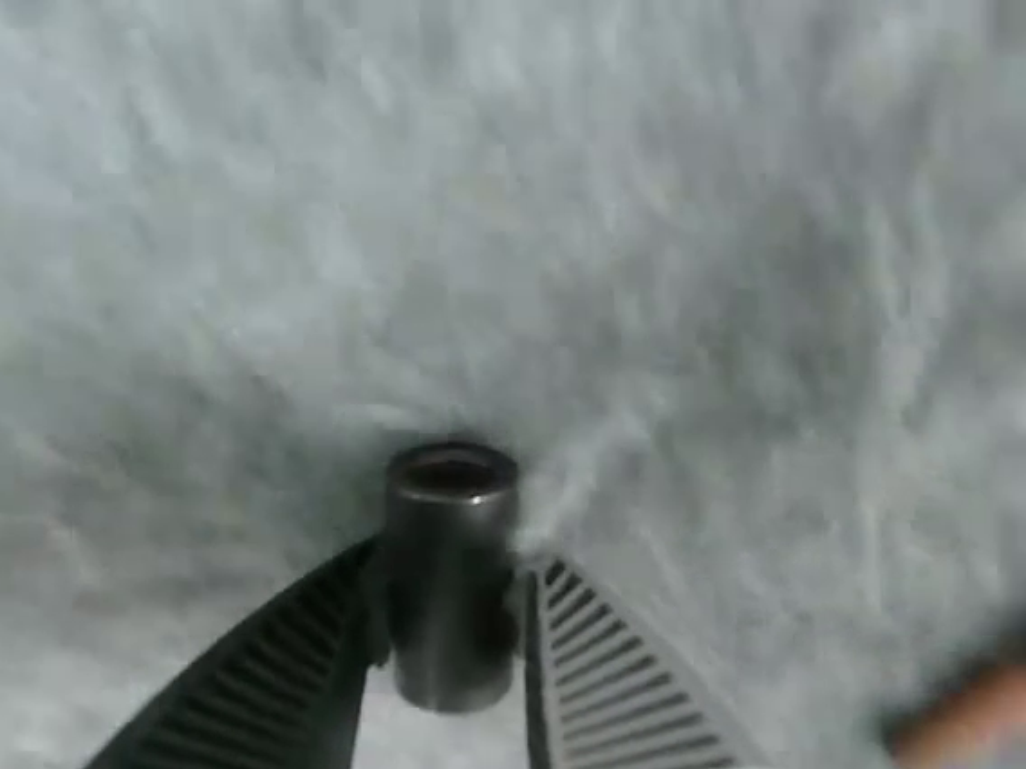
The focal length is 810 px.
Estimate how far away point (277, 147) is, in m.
0.090
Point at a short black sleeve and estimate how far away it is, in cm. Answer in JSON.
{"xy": [450, 524], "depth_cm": 10.2}
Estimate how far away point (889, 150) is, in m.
0.090
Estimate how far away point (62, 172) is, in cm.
9.1
